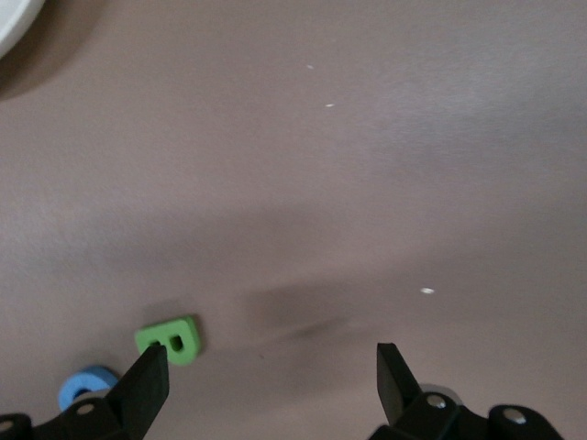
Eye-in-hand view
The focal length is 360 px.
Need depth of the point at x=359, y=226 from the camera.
19.1 cm.
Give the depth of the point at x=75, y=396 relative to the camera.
19.3 cm.
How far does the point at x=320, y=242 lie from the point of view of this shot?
19.2 cm.
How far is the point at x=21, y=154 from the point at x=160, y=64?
9.0 cm.
